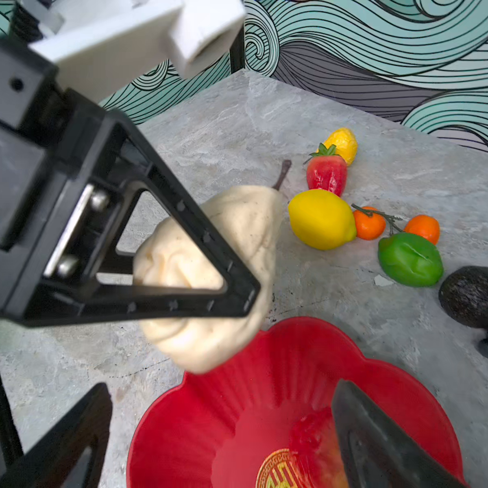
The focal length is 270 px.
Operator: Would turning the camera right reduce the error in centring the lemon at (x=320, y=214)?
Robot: yes
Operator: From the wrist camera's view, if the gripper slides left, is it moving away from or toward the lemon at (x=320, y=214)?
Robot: away from
